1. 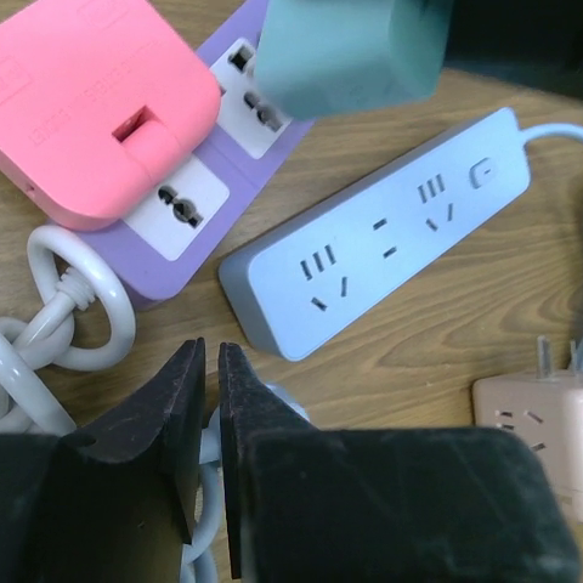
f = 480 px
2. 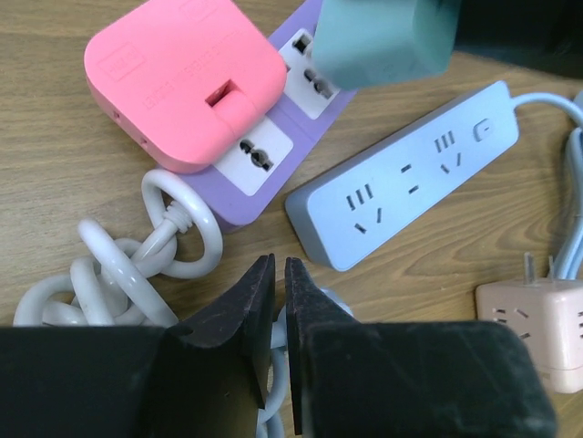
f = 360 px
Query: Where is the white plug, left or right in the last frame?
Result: right
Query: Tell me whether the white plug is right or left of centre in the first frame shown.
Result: right
